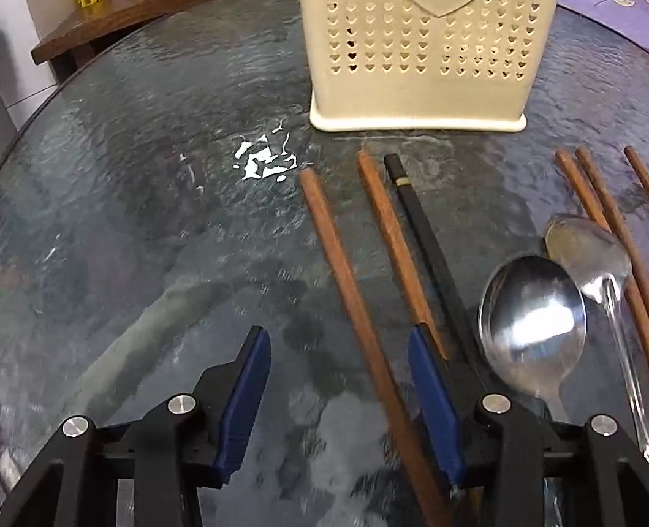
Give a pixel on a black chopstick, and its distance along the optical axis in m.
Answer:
(425, 241), 0.156 m

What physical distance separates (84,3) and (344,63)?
38.03 inches

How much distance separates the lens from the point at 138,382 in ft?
0.429

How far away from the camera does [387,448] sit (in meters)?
0.113

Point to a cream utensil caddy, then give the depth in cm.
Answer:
(419, 2), 13.9 cm

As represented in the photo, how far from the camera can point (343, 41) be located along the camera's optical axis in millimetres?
162

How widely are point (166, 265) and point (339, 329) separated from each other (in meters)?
0.085

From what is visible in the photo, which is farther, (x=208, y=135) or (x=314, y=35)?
(x=208, y=135)

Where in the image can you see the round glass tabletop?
(110, 204)

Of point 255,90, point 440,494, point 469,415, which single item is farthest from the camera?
point 255,90

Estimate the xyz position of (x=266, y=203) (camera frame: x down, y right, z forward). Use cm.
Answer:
(-2.9, -2.8, 18.0)

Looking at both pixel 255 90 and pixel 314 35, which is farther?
pixel 255 90

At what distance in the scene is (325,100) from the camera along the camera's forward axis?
0.194 metres

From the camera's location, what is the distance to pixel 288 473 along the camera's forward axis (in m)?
0.110

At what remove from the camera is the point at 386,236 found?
15.9cm

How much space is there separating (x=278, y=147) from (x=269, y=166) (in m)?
0.016

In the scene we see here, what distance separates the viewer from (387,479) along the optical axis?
107 mm

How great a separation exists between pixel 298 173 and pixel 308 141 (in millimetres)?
28

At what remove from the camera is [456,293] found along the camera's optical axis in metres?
0.142

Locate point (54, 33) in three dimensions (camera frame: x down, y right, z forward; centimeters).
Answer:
(-47.9, -59.8, 54.0)
